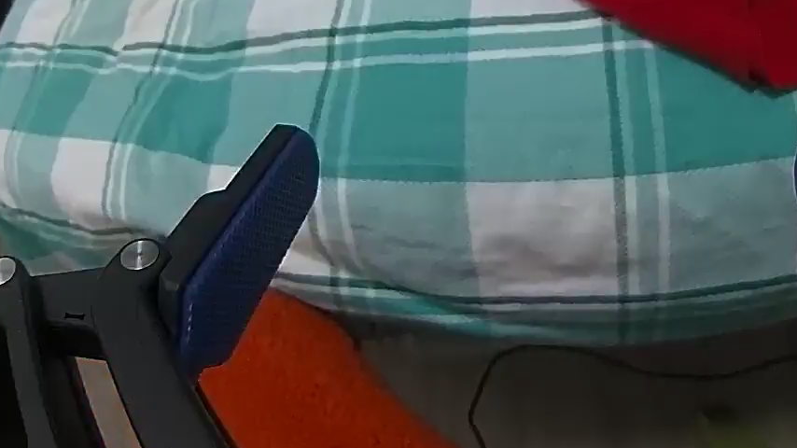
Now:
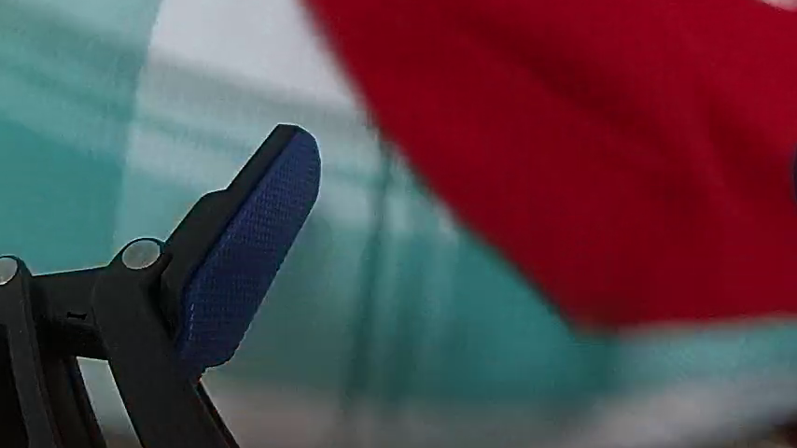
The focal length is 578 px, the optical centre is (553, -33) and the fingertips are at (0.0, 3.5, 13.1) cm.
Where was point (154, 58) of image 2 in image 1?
[473, 22]
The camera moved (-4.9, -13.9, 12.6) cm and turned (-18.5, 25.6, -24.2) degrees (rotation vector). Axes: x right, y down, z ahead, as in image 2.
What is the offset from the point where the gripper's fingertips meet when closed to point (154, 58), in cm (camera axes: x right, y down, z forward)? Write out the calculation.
Match in image 1: (473, 22)
Lens distortion: large, but it has little effect on this depth
Corrected for the turn = (473, 22) rotated by (18.5, -25.6, 24.2) degrees = (193, -284)
Disparity in y = -284 - 58 = -342 px
Pixels from centre = -284 - (-33) = -251 px
Depth = (focal length · move down - pixels from centre · move ahead) / disparity = (578 · (-13.9) - (-251) · 12.6) / (-342) = (-8034.2 - (-3162.6)) / (-342) = -4871.6 / (-342) = 14.2 cm
Right of the camera ≈ -12.0 cm
Down from the camera ≈ 2.7 cm
From the fingertips = (right, down, depth) - fingertips = (-12.0, 2.7, 14.2) - (0.0, 3.5, 13.1) = (-12.0, -0.8, 1.1) cm
Is that point where the fingertips would close? no
